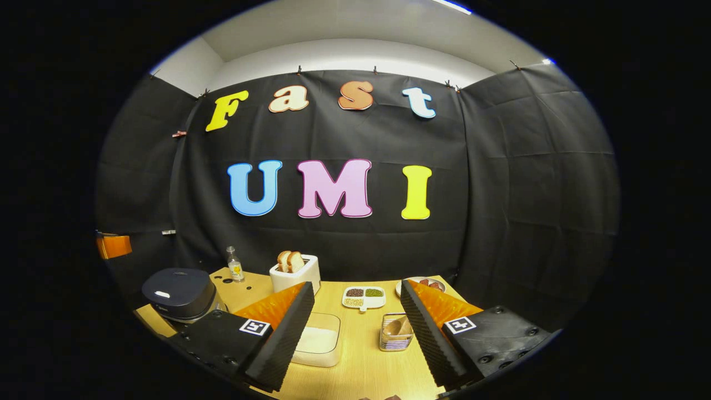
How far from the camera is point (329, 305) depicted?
53.1 centimetres

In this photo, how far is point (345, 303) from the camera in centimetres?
54.1

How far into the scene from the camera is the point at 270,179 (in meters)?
0.78

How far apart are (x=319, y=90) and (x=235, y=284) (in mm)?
1216

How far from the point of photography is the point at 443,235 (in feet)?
3.03

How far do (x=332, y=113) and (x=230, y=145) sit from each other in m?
0.60

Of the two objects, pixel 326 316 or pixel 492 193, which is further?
pixel 492 193

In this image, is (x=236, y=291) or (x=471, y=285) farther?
(x=471, y=285)

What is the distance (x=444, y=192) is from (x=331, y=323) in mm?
912

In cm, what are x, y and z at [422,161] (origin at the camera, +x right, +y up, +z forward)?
(36.7, 26.9, 92.1)

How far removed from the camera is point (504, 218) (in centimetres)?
72.8

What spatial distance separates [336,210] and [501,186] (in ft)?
3.08

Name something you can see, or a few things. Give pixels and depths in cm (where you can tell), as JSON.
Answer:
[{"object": "rice box", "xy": [318, 344]}, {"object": "chopstick holder", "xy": [395, 334], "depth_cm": 29.9}]

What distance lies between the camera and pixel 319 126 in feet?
2.64

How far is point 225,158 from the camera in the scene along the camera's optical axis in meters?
0.75

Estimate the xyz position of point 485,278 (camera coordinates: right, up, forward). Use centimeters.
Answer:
(73.8, -48.3, 73.7)

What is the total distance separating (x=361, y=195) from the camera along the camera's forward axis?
0.84m

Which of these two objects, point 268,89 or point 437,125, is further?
point 437,125
